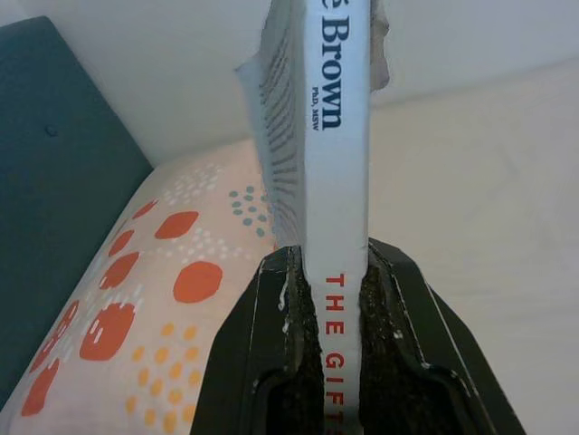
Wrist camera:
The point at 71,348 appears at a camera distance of 43.2 centimeters.
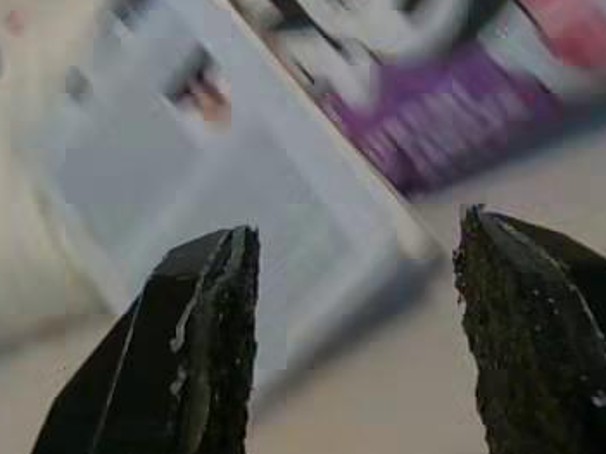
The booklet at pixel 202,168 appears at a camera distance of 33.9 centimeters.
